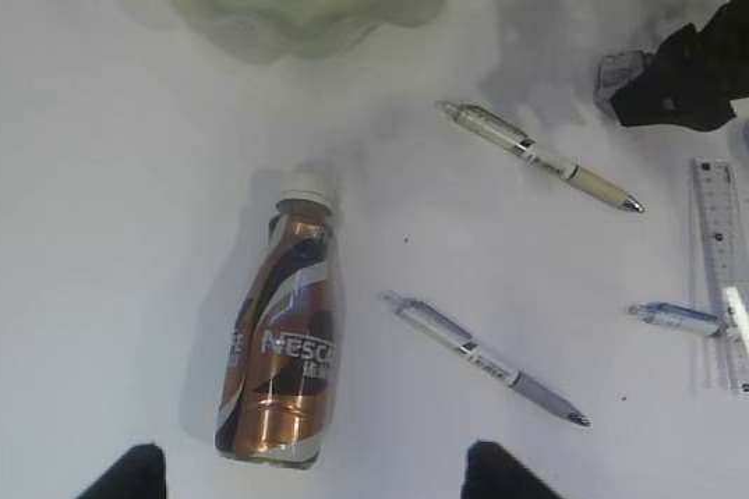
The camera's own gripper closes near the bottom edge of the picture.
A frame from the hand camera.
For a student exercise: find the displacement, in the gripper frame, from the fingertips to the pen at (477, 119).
10.6cm right, 2.9cm up, 35.4cm forward

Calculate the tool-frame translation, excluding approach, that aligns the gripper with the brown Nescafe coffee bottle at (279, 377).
1.7cm left, 8.6cm down

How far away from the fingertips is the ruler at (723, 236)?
About 44.0cm

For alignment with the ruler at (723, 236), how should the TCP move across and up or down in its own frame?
27.1cm right, 4.5cm down

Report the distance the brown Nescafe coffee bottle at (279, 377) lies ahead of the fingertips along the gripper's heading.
About 21.7cm

